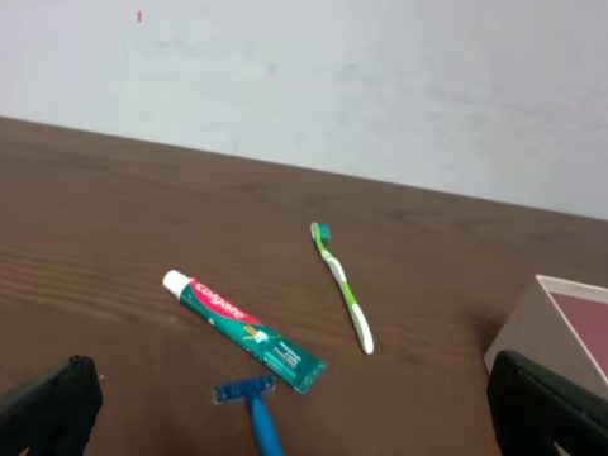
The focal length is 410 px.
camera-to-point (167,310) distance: 33cm
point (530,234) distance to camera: 57cm
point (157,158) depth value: 55cm
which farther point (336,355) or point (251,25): point (251,25)
